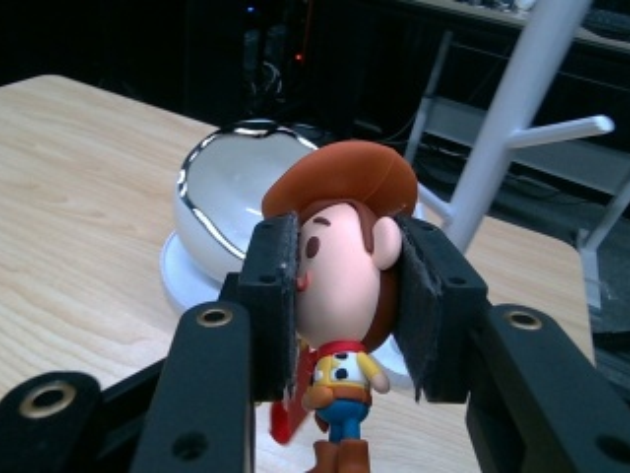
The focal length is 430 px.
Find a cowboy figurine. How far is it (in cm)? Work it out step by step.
Position in the image: (347, 186)
Edge pixels: (309, 409), (347, 143)
Span in the image = √((347 − 309)² + (409 − 143)²) = 269 px
True span ≈ 5.8 cm
Depth = focal length × true span ÷ span in the image = 430 × 5.8 ÷ 269 = 9.3 cm
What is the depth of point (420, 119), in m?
1.610
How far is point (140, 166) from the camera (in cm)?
50.1
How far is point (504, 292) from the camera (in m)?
0.405
